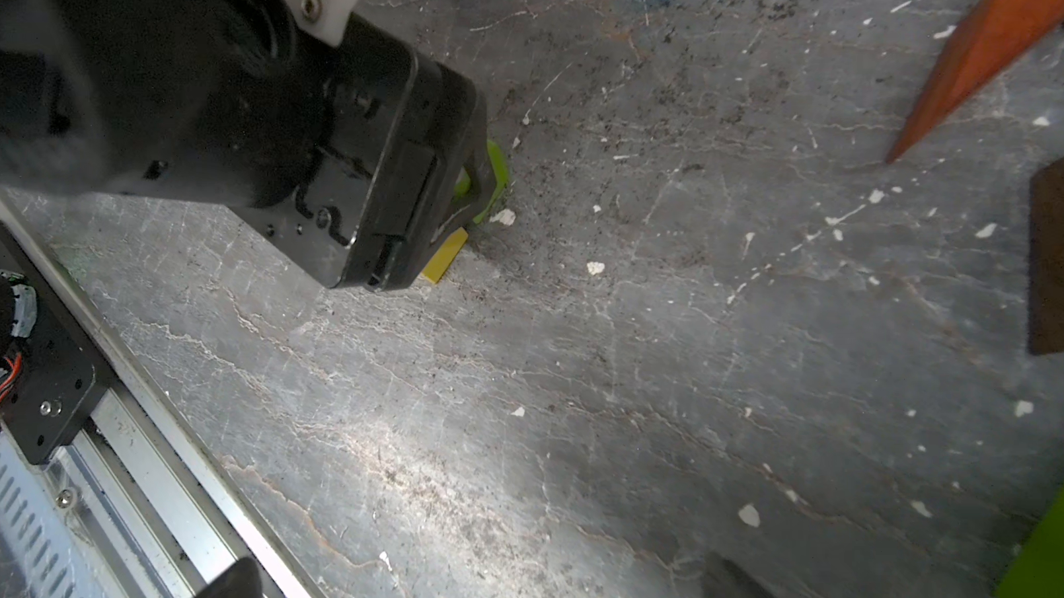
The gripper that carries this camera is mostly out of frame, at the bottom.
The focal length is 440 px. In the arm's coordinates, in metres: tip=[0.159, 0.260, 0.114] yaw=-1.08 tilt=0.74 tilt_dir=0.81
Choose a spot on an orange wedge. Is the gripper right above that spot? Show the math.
Orange wedge: at (991, 45)
Where the gripper would land: (558, 507)
Offset right in the image: about 0.157 m
Offset up in the image: about 0.152 m
Image right, in the arm's axes = (cos(yaw), sin(yaw)) = (cos(-1.08), sin(-1.08)) = (0.471, -0.882)
Image up, in the arm's axes = (-sin(yaw), cos(yaw)) = (0.882, 0.471)
Move = offset right * image right + offset up * image up = 0.157 * (0.471, -0.882) + 0.152 * (0.882, 0.471) = (0.208, -0.067) m
Goal = tip + move = (0.159, 0.260) + (0.208, -0.067) = (0.367, 0.193) m
Distance to move = sqrt(0.208^2 + (-0.067)^2) = 0.219 m
Lined up (within 0.02 m)? 0.219 >= 0.02, so no
